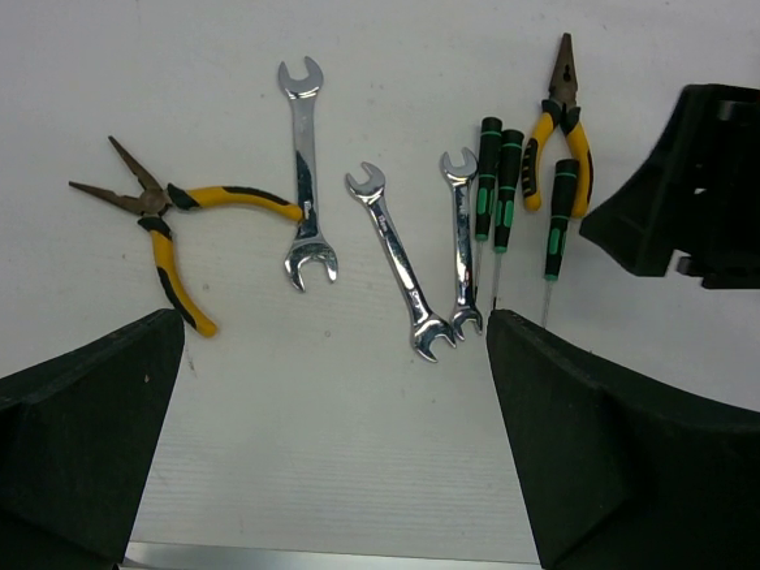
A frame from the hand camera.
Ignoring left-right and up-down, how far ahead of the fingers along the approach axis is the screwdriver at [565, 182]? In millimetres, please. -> About 220 millimetres.
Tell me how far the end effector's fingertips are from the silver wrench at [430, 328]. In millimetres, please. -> About 233 millimetres.
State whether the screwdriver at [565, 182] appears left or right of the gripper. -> Right.
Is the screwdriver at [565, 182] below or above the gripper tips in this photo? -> Above.
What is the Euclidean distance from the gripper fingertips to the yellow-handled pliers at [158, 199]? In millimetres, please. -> About 248 millimetres.
